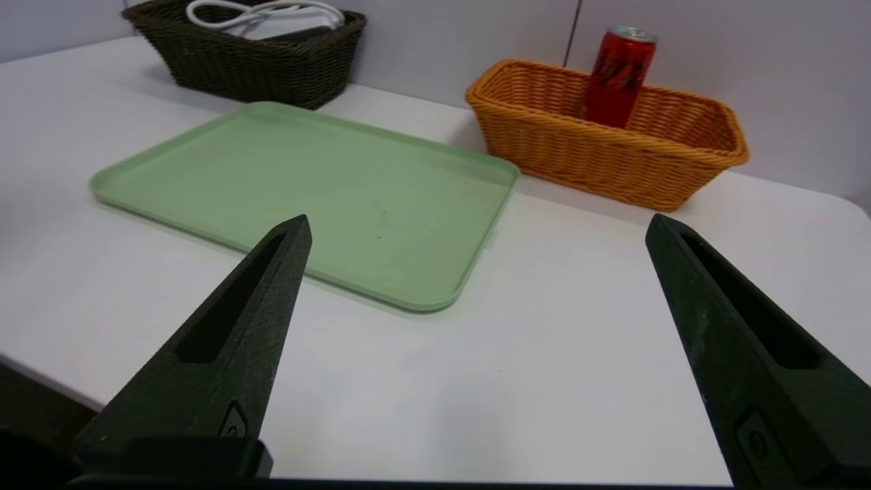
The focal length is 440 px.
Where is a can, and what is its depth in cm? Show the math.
Location: (617, 76)
Endpoints: (593, 68), (642, 85)
Size in pixels = √((642 − 593)² + (85 − 68)²) = 52 px
Physical size ≈ 5.5 cm
Depth = focal length × physical size / size in pixels = 440 × 5.5 / 52 = 46.5 cm
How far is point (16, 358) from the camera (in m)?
0.282
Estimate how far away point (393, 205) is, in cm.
45.2
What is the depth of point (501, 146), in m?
0.514
